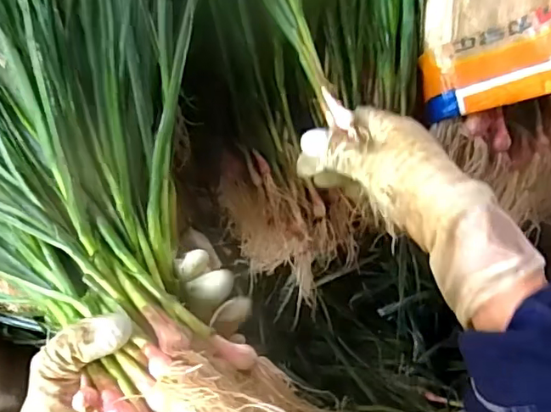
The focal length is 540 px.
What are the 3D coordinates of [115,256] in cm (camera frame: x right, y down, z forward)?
(-9.7, 3.2, 32.5)

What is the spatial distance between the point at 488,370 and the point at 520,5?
310 millimetres

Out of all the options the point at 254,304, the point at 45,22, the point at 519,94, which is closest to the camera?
the point at 45,22

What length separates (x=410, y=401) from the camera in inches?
24.56

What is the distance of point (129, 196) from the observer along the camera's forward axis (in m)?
0.346

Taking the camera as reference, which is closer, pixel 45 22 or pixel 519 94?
pixel 45 22

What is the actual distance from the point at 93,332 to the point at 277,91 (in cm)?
28.9

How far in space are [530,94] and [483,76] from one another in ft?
0.127

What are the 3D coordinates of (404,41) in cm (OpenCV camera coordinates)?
(10.9, -13.6, 50.1)

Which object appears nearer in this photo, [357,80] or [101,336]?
[101,336]

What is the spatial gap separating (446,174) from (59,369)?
0.260 meters

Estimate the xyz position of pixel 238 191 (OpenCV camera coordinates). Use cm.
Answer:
(-3.5, -1.0, 50.0)

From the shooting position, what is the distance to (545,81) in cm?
45.1

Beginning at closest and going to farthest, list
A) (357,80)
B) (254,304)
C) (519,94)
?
(519,94) → (357,80) → (254,304)

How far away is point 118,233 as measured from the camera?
33.3cm

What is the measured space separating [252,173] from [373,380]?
1.030 ft

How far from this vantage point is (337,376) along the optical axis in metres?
0.641

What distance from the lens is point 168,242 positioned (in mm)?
344

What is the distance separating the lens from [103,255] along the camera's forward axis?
32.4 centimetres

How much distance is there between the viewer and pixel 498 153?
1.598 feet

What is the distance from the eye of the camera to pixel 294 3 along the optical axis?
17.53 inches

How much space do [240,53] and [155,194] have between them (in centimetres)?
19.0
